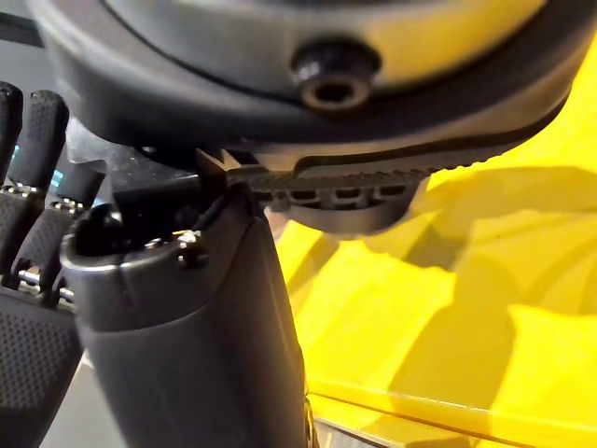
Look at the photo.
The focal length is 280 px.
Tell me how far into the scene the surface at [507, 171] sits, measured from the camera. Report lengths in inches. 6.2in
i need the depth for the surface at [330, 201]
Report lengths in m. 0.099m
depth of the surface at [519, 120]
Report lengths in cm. 6.4cm
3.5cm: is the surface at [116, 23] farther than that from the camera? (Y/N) Y
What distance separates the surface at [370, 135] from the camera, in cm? 6.3cm
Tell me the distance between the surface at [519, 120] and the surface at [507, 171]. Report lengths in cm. 11.3cm
